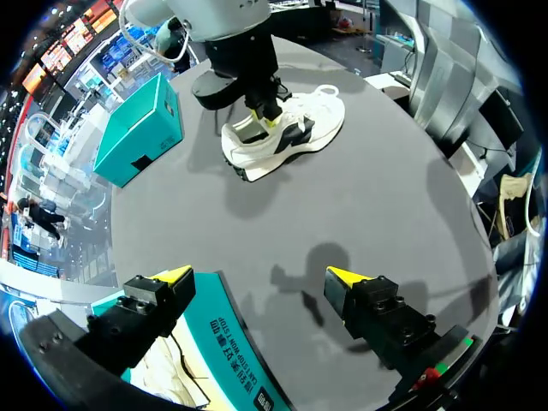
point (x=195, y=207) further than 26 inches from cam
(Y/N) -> N
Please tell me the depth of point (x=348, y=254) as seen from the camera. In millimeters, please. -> 284 millimeters
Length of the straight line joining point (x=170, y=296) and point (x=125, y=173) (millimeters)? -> 577 millimeters
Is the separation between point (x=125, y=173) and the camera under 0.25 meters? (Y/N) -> N
